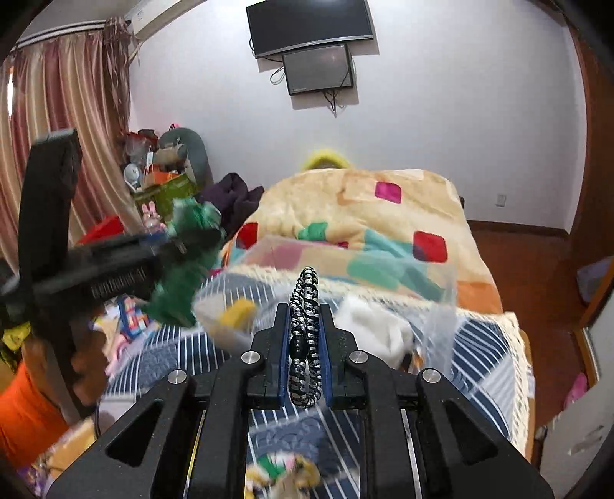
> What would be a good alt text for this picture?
Black grippers work around a clear plastic bin on a patterned bed cover in a cluttered bedroom.
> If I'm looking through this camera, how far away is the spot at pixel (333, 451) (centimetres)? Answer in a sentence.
The depth of the spot at pixel (333, 451) is 15.4 centimeters.
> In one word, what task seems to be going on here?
Tidying
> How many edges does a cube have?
Twelve edges
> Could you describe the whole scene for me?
This is a bedroom with pale walls, striped curtains and a dark screen mounted high on the wall. A clear plastic bin holding a white cloth and a yellow item sits on a blue patterned cover, with a colorful blanket behind it. A black gripper reaches in from the bottom, and a hand at the left holds another black device near a green cloth.
